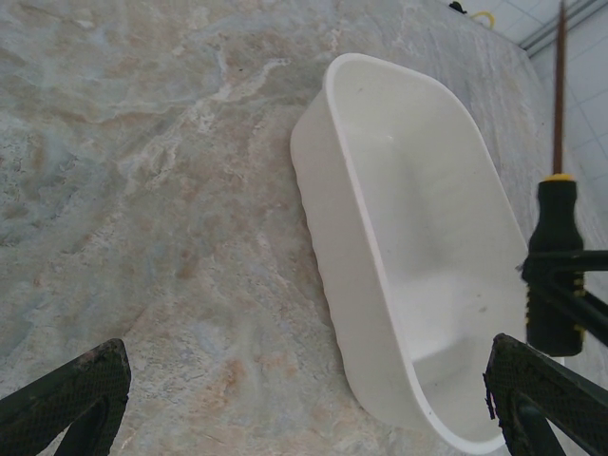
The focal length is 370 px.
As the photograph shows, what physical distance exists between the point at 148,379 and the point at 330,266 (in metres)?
0.114

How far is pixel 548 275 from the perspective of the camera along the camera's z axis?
19.1 centimetres

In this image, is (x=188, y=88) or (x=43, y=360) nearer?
(x=43, y=360)

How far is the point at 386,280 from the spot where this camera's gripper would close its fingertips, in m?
0.099

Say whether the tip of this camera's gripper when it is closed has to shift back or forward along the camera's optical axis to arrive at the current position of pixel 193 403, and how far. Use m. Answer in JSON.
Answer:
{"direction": "forward", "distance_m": 0.083}

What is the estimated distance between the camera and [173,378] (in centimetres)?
17.8

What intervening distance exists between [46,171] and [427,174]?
28.6 centimetres

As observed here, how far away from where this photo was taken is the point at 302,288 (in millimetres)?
237

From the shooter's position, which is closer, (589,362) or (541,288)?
(541,288)

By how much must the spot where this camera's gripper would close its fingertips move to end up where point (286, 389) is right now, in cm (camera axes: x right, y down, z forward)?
(-1.1, 5.6, 11.2)

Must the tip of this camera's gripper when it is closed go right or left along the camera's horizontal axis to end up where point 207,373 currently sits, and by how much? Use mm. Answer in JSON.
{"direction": "left", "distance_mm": 49}

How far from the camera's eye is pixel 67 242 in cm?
17.3

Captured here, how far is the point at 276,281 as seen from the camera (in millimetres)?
228

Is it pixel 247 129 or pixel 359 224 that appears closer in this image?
pixel 359 224

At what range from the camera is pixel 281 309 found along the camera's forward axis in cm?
22.3

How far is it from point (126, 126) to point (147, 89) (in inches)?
1.24

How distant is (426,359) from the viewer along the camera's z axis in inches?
10.66

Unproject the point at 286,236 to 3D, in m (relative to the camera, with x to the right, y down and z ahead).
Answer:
(-0.011, 0.004, 0.244)

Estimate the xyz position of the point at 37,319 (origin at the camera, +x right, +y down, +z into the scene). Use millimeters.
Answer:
(-113, 38, 157)

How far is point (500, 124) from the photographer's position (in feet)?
1.667

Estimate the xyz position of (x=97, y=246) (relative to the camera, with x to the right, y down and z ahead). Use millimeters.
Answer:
(-100, 8, 180)

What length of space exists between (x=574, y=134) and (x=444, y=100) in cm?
60.0

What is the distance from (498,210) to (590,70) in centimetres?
63.6

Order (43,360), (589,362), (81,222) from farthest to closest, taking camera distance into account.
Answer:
(589,362) → (81,222) → (43,360)

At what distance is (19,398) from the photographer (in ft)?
0.213

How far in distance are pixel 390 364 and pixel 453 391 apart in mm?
117

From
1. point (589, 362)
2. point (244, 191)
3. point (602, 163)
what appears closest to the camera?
point (244, 191)
